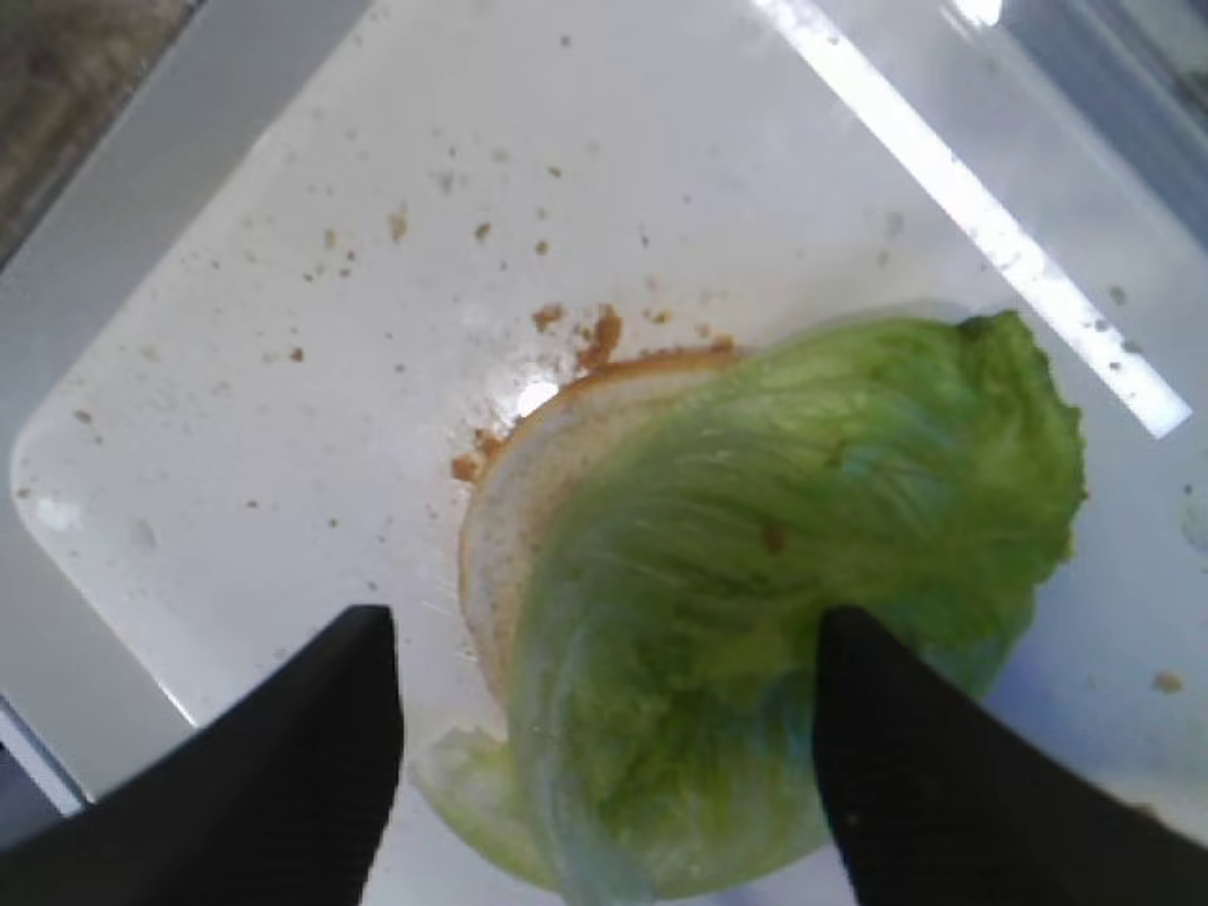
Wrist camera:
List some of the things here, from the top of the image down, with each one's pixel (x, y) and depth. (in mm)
1. white plastic tray: [261, 438], 191 mm
2. green lettuce leaf: [923, 476], 133 mm
3. round bread slice: [523, 484], 163 mm

